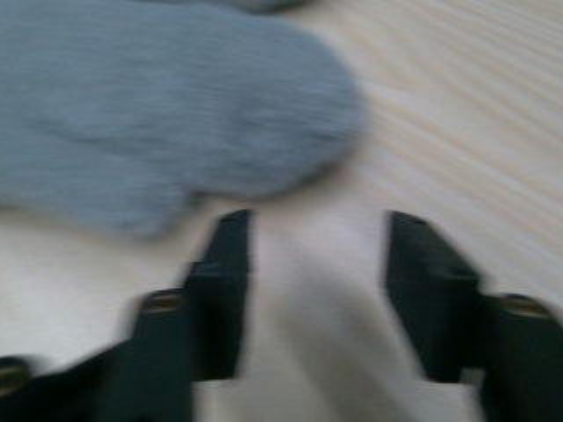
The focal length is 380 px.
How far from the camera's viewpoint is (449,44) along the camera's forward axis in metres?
0.177

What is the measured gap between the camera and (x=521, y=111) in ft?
0.513

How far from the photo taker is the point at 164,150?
13.1cm

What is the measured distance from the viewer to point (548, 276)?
124mm

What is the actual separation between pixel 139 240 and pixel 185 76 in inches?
2.43

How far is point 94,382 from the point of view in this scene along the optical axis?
0.203ft

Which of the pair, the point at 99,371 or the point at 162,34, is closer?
the point at 99,371

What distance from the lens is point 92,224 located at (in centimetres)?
12.8

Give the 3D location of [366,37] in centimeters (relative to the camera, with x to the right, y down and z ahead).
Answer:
(4.1, -8.3, 18.2)

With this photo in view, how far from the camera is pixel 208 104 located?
0.136m

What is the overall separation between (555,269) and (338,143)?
83 mm

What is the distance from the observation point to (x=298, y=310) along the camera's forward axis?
0.405 feet

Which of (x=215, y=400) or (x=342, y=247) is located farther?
(x=342, y=247)

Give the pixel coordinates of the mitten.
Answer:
[111,106]

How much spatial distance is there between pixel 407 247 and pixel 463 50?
0.445ft

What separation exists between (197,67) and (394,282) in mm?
104

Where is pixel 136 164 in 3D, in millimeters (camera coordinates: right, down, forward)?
(-50, -16, 131)

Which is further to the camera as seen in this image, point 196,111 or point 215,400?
point 196,111
